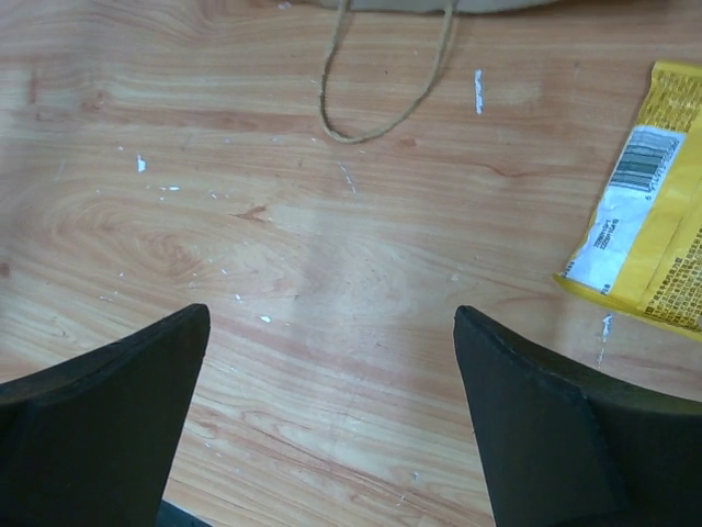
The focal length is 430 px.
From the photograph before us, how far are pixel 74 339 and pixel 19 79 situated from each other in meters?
0.262

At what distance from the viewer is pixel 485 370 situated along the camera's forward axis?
0.118 m

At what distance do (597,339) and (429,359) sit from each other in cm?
8.3

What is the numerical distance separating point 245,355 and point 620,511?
240 mm

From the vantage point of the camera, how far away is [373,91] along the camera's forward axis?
0.266 meters

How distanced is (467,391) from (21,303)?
394mm

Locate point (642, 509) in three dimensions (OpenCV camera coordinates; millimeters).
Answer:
(42, 35, 60)

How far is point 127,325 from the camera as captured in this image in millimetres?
317

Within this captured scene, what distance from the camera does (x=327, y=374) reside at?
0.256 metres

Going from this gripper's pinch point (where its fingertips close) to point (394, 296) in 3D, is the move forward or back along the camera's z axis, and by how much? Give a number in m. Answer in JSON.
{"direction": "forward", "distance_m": 0.097}

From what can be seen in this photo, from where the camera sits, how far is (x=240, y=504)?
0.266 metres

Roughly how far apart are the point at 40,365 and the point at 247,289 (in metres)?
0.208

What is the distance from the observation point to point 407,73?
0.850 feet

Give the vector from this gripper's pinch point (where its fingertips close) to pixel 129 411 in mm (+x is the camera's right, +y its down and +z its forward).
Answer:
(-43, 15, -53)

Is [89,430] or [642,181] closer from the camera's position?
[89,430]

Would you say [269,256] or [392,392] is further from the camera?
[269,256]

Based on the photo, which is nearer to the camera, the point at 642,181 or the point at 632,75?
the point at 642,181

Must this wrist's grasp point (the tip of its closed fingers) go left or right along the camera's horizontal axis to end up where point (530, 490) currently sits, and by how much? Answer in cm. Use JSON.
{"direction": "right", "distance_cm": 4.5}

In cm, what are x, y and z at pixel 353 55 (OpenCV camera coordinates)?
(0.4, -13.2, 27.4)

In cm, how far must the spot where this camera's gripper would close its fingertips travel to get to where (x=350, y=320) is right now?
10.7

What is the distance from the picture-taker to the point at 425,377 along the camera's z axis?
23.5 centimetres

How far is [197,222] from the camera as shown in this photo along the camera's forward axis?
0.304 metres

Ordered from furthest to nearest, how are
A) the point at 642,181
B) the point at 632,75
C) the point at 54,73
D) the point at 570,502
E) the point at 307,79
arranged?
1. the point at 54,73
2. the point at 307,79
3. the point at 632,75
4. the point at 642,181
5. the point at 570,502

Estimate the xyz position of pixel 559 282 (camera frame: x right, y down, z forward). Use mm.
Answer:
(100, 10, 200)

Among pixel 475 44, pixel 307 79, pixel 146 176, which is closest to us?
pixel 475 44

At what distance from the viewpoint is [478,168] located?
0.237m
